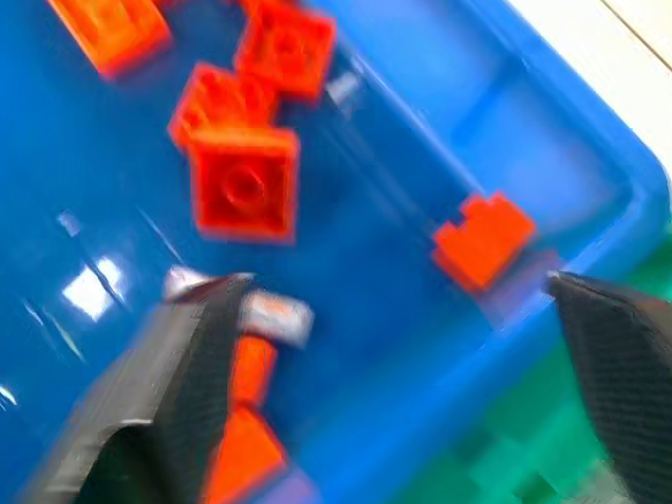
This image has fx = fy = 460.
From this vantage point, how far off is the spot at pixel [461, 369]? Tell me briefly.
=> Close to 111 mm.
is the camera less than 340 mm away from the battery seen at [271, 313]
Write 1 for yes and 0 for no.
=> 1
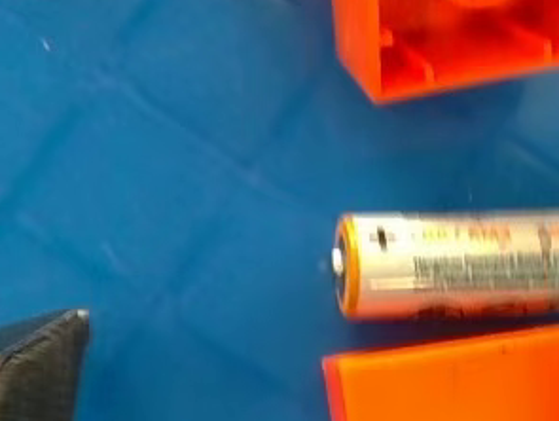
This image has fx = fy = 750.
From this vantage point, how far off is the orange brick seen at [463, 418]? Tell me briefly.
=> Close to 99 mm.
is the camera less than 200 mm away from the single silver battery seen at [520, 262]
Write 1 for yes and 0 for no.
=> 1
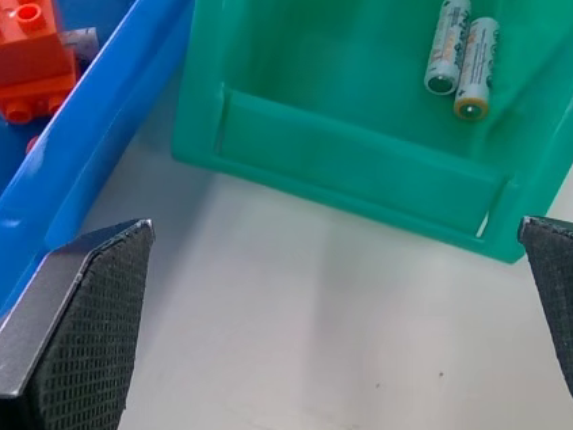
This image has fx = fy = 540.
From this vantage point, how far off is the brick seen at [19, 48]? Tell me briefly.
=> Close to 182 mm.
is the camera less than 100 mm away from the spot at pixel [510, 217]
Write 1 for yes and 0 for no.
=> 0
